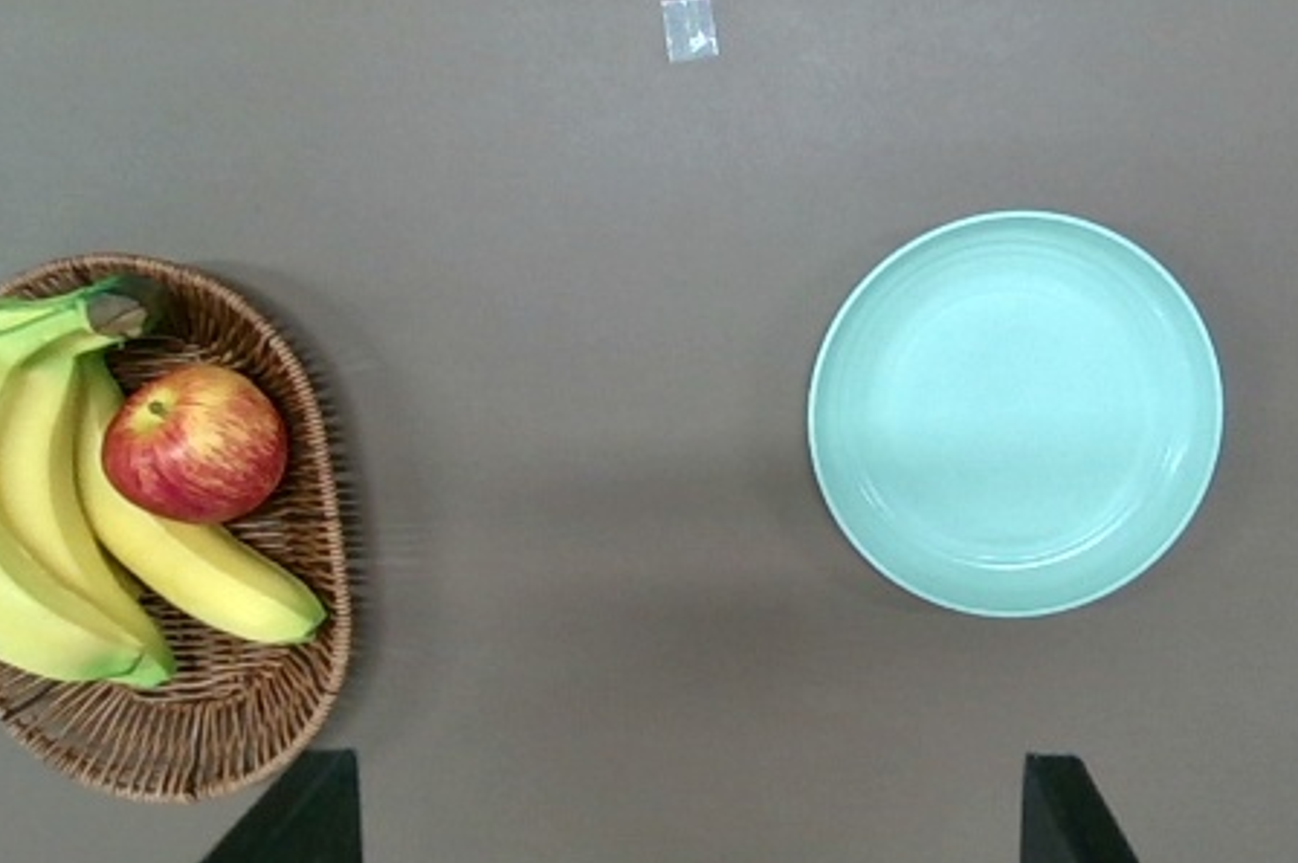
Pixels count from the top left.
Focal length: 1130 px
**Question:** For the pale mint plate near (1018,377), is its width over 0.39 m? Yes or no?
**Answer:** no

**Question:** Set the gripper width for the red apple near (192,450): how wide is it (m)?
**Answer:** 0.073 m

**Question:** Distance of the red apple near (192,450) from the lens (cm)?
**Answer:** 50.9 cm

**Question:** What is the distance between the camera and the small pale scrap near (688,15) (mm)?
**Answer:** 543 mm

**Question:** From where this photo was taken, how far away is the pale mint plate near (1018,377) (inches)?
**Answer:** 21.8 in

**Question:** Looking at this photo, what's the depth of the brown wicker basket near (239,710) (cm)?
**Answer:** 57.7 cm

